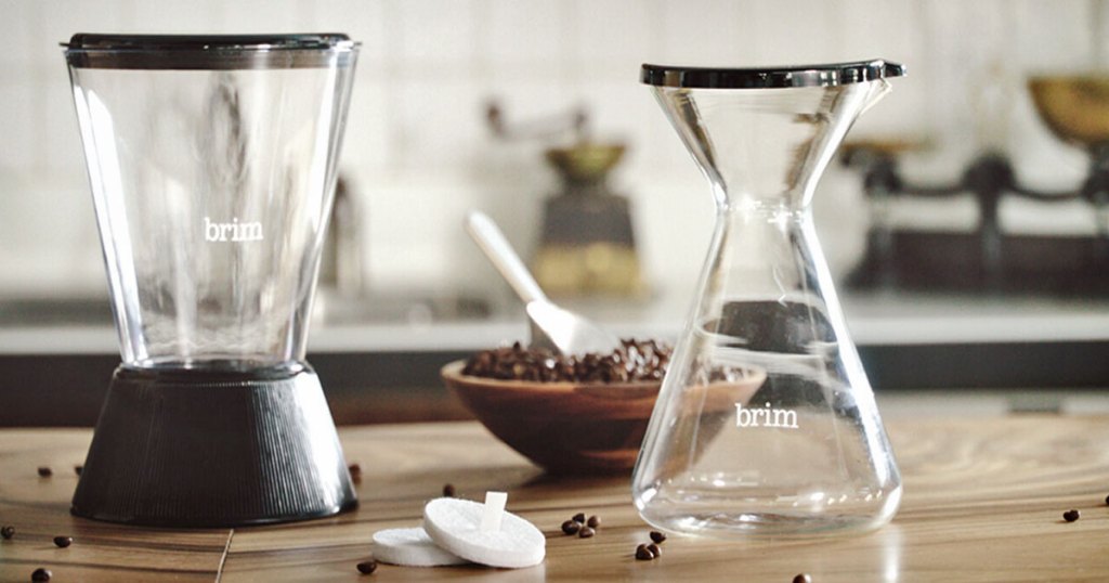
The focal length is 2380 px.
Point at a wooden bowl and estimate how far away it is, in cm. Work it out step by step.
Location: (566, 416)
Endpoints: (458, 399), (748, 399)
Size in the image = 748 − 458 = 290 px
Physical size ≈ 16.6 cm
Distance = focal length × physical size / size in the image = 2380 × 16.6 / 290 = 136.2 cm
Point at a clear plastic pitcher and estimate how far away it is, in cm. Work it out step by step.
Location: (211, 271)
Endpoints: (211, 38), (214, 525)
Size in the image = √((214 − 211)² + (525 − 38)²) = 487 px
Physical size ≈ 25.7 cm
Distance = focal length × physical size / size in the image = 2380 × 25.7 / 487 = 125.6 cm
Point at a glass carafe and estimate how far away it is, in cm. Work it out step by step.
Location: (766, 320)
Endpoints: (766, 70), (766, 533)
Size in the image = 533 − 70 = 463 px
Physical size ≈ 23.4 cm
Distance = focal length × physical size / size in the image = 2380 × 23.4 / 463 = 120.3 cm
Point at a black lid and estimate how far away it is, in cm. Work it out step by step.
Location: (206, 50)
Endpoints: (66, 52), (357, 46)
Size in the image = √((357 − 66)² + (52 − 46)²) = 291 px
Physical size ≈ 15.0 cm
Distance = focal length × physical size / size in the image = 2380 × 15.0 / 291 = 122.7 cm
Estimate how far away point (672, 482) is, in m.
1.211
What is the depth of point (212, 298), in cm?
127.4
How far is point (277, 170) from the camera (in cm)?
127.0
